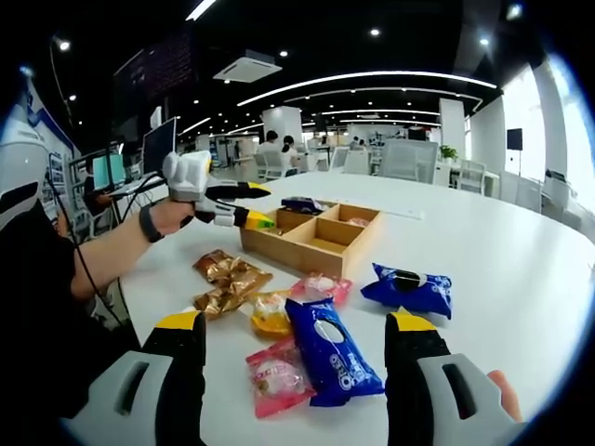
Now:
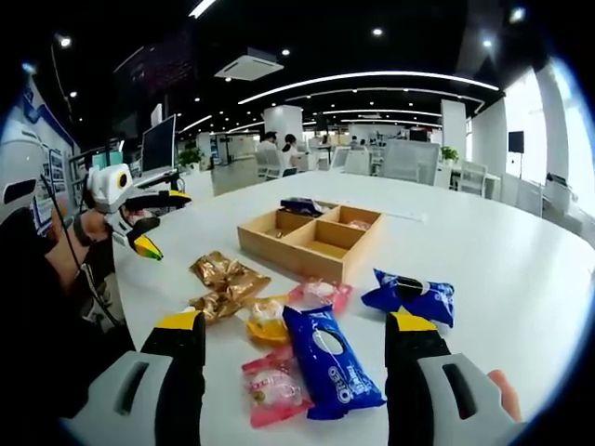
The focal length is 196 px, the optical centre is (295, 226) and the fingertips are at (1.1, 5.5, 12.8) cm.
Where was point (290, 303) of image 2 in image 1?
[292, 296]
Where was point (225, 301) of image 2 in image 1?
[229, 296]
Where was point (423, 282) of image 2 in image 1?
[420, 274]
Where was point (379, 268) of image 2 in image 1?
[378, 262]
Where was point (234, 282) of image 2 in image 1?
[237, 279]
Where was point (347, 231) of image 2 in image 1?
[346, 228]
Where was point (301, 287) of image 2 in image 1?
[302, 282]
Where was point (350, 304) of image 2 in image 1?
[349, 297]
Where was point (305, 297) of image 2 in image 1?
[306, 291]
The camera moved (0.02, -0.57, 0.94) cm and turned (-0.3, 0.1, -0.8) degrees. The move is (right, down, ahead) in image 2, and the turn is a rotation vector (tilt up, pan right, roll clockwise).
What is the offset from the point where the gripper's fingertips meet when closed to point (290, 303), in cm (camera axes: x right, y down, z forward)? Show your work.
In image 1: (292, 296)
Lens distortion: small
With the camera's turn undone = (292, 296) rotated by (0.3, -0.1, 0.8) degrees = (291, 295)
Disparity in y = 295 - 303 = -8 px, too small to triangulate
Depth ≈ 21.4 cm
Right of the camera ≈ -0.6 cm
Down from the camera ≈ 8.9 cm
Offset = (right, down, depth) - fingertips = (-0.6, 8.9, 21.4) - (1.1, 5.5, 12.8) = (-1.7, 3.4, 8.6) cm
If I closed now, would that point be between the fingertips? no
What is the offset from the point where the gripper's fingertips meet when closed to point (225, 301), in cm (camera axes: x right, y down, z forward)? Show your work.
In image 1: (229, 296)
Lens distortion: small
With the camera's turn undone = (229, 296) rotated by (0.3, -0.1, 0.8) degrees = (228, 294)
Disparity in y = 294 - 301 = -7 px, too small to triangulate
Depth ≈ 20.6 cm
Right of the camera ≈ -8.1 cm
Down from the camera ≈ 8.7 cm
Offset = (right, down, depth) - fingertips = (-8.1, 8.7, 20.6) - (1.1, 5.5, 12.8) = (-9.2, 3.2, 7.8) cm
If I closed now, would that point be between the fingertips? no
